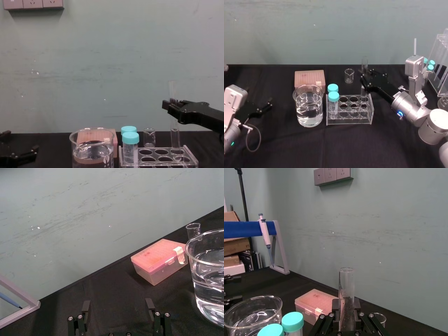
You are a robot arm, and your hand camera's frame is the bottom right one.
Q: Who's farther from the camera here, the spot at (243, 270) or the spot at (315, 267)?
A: The spot at (243, 270).
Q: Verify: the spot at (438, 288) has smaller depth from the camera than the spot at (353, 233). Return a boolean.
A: True
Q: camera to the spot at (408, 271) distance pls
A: 648 millimeters.
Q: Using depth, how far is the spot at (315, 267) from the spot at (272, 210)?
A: 706 millimeters.
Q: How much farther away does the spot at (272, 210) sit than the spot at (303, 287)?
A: 707 millimeters.
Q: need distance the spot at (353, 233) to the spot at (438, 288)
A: 477 millimeters.
